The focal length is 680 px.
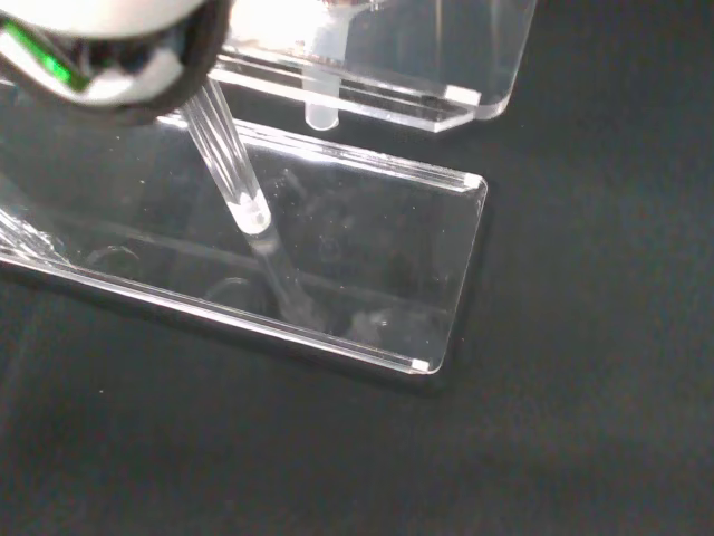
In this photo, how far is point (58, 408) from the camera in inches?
11.54

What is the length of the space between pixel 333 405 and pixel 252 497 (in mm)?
48

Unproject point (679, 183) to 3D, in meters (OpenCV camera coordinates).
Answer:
(0.146, -0.039, 0.313)

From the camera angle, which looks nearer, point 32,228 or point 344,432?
point 344,432

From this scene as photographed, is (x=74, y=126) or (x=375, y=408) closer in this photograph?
(x=375, y=408)

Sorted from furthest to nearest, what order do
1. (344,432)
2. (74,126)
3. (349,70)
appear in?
(74,126) → (344,432) → (349,70)

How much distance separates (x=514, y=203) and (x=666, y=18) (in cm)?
13.1

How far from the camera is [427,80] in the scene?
130 mm

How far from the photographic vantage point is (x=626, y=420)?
0.277m

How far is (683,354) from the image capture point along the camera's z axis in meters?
0.285

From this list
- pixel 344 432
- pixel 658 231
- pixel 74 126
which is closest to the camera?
pixel 344 432

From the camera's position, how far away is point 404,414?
11.14 inches

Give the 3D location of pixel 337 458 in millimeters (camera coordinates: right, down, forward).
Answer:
(-9, 77, 278)

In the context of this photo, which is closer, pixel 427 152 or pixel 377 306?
pixel 377 306

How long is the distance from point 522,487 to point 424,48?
196 millimetres

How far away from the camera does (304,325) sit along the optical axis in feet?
0.980

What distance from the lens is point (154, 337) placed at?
302 millimetres

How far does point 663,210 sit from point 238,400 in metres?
0.206

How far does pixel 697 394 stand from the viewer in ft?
0.916

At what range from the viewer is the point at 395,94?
13.2cm

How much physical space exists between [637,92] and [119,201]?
25.4 cm

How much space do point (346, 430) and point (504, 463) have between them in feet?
0.213

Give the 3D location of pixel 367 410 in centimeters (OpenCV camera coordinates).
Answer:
(0.3, 5.9, 28.4)
